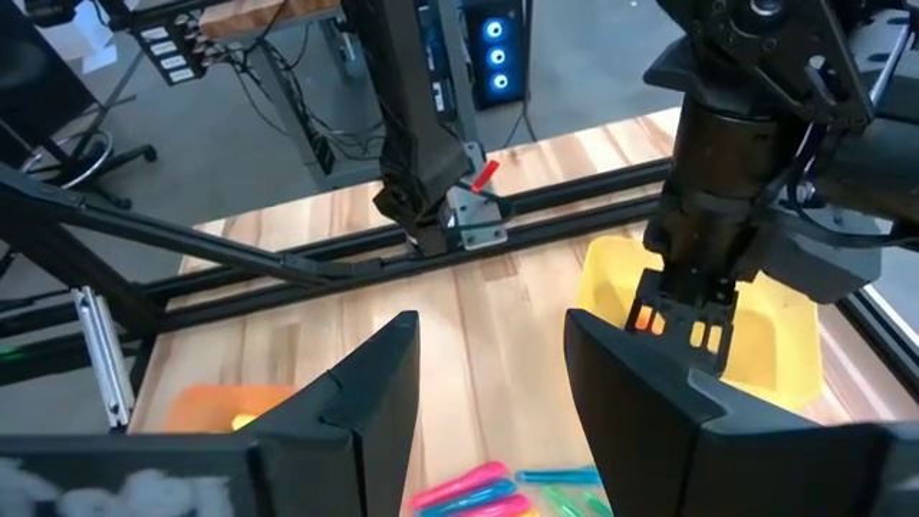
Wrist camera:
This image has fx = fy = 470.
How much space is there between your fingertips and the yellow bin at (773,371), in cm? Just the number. 41.0
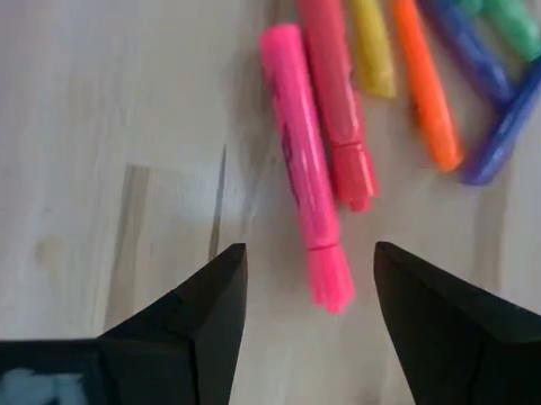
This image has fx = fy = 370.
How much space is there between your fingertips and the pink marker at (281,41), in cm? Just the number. 9.5
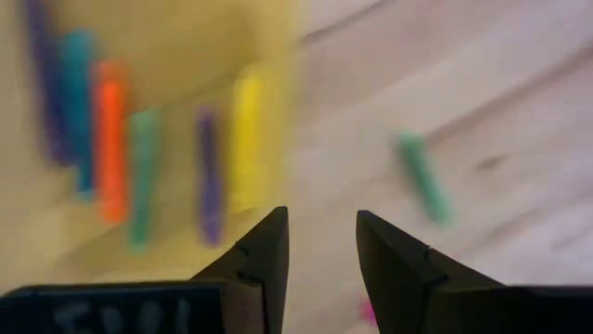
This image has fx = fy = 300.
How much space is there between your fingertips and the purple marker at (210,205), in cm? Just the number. 10.3
